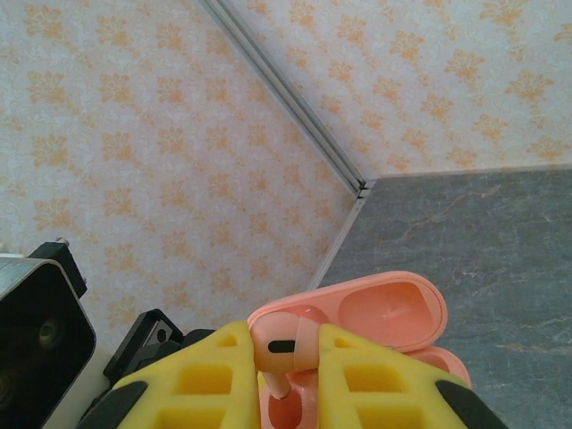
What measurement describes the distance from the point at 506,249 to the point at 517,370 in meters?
0.183

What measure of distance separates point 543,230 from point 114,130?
0.696m

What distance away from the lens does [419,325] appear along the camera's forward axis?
9.8 cm

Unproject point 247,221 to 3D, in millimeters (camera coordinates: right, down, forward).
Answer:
(-90, 20, 742)

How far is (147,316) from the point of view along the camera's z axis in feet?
0.554

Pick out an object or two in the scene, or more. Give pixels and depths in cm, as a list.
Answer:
- pink earbud (288, 342): 8.8 cm

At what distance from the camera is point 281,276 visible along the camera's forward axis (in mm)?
802

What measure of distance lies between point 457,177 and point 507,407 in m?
0.421

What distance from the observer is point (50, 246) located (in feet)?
0.388

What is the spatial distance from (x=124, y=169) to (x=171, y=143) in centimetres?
9.5

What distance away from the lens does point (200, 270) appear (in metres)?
0.681

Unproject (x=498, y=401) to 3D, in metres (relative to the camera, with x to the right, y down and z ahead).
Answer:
(0.254, 0.232, 0.422)

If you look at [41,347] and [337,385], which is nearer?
[337,385]

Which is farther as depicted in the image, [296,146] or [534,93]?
[296,146]

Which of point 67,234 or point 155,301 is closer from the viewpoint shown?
point 67,234

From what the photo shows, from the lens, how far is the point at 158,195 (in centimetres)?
62.7

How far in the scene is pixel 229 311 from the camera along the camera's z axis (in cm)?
72.3

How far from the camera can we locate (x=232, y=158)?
28.18 inches
